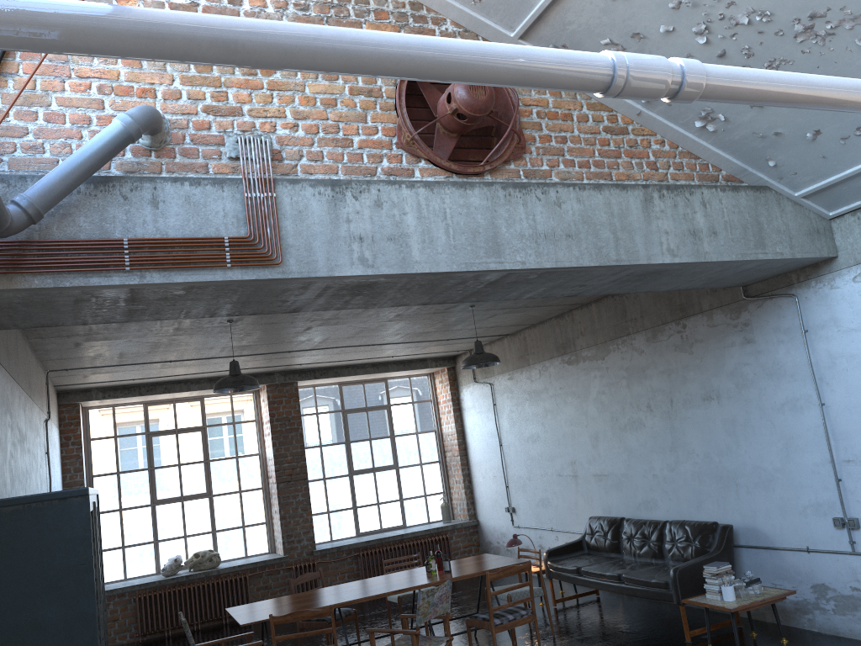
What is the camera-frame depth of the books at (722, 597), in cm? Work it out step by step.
Edges: (706, 598), (735, 595)
Actual span parallel to the image plane ≈ 28.3 cm
Span in the image = √((735 - 706)² + (598 - 595)²) = 29 px
Focal length ≈ 750 px
Distance = focal length × actual span / span in the image = 750 × 28.3 / 29 = 731.9 cm
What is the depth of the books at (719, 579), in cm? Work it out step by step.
Edges: (704, 580), (735, 578)
Actual span parallel to the image plane ≈ 29.8 cm
Span in the image = √((735 - 704)² + (580 - 578)²) = 31 px
Distance = focal length × actual span / span in the image = 750 × 29.8 / 31 = 721.0 cm
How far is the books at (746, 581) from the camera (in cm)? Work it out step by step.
Edges: (734, 580), (761, 582)
Actual span parallel to the image plane ≈ 26.5 cm
Span in the image = √((761 - 734)² + (582 - 580)²) = 27 px
Distance = focal length × actual span / span in the image = 750 × 26.5 / 27 = 736.1 cm
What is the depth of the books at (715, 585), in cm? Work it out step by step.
Edges: (704, 582), (723, 585)
Actual span parallel to the image plane ≈ 18.5 cm
Span in the image = √((723 - 704)² + (585 - 582)²) = 19 px
Distance = focal length × actual span / span in the image = 750 × 18.5 / 19 = 730.3 cm
